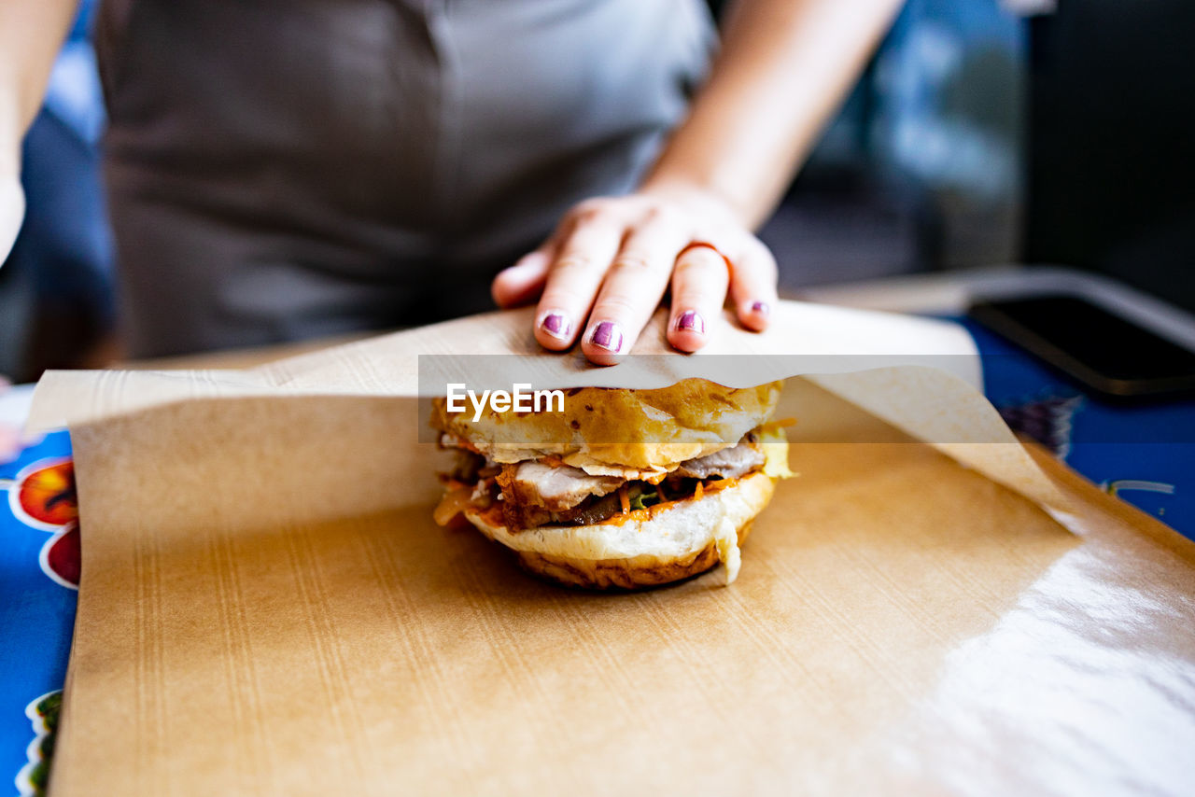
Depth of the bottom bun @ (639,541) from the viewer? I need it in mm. 375
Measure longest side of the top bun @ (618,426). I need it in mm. 112
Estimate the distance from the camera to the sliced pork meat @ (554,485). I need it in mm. 376
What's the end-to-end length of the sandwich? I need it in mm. 113
